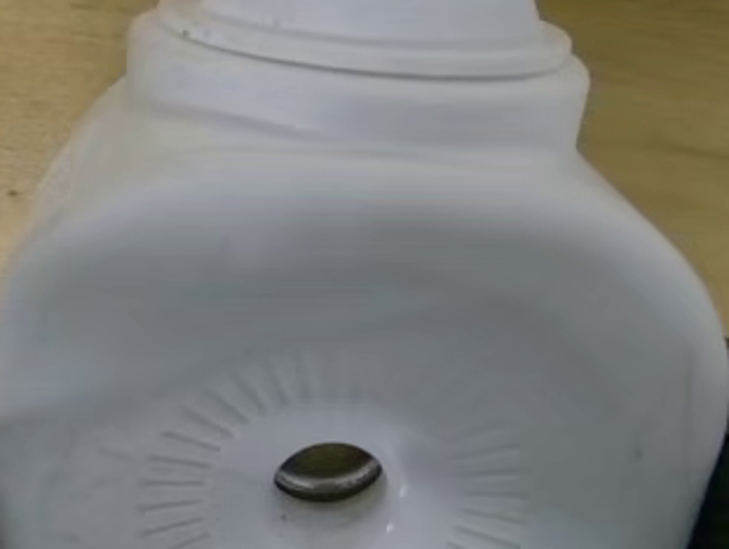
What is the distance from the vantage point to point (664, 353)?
0.070 m

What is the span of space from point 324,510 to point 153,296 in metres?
0.026

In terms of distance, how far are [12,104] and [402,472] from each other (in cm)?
7.4

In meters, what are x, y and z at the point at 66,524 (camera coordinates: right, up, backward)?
(-0.023, -0.019, -0.069)

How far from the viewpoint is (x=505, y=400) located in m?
0.070

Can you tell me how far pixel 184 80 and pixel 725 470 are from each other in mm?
51

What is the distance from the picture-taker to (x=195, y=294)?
62 mm

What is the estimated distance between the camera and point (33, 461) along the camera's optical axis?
0.066m

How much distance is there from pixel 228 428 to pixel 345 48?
3.0 cm

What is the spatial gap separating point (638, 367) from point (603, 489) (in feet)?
0.037

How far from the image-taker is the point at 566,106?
0.227 ft

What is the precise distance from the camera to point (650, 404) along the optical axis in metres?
0.071

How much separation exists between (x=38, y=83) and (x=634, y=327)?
82 mm

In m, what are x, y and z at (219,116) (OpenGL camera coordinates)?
(-0.011, 0.011, -0.066)

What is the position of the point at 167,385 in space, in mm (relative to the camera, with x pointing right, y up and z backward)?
(-14, -8, -66)

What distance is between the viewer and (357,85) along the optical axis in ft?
0.209

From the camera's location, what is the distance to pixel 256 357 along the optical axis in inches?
2.62

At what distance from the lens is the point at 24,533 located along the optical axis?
6.8cm
